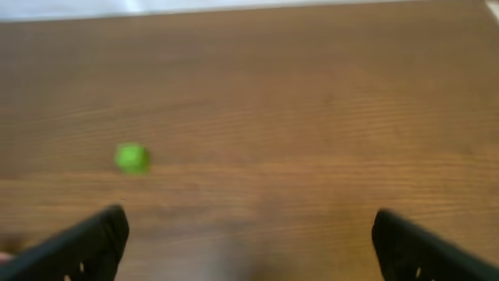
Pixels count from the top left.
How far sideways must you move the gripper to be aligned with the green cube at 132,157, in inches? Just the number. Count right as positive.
-6.2
